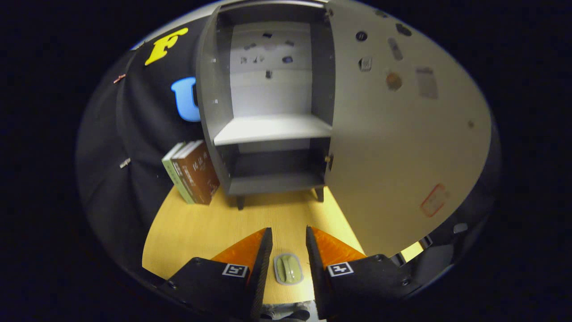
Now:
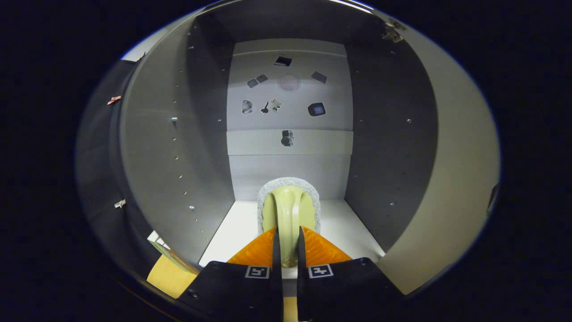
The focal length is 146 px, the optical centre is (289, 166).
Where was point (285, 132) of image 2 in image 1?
[267, 72]
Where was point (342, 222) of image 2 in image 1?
[308, 122]
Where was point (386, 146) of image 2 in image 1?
[326, 72]
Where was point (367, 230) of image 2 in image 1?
[324, 124]
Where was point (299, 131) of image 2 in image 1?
[276, 71]
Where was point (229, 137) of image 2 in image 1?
[232, 77]
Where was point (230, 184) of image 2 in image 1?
[231, 106]
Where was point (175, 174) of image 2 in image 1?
[212, 83]
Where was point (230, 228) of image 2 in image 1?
[233, 127]
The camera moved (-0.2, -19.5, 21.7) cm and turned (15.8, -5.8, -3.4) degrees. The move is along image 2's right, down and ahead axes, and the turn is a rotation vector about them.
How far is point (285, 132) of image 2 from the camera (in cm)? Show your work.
Same point in image 1: (267, 72)
Lens distortion: too large to triangulate
Depth: about 37.1 cm
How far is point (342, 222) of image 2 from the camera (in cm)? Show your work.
Same point in image 1: (308, 122)
Lens distortion: too large to triangulate
Depth: about 32.3 cm
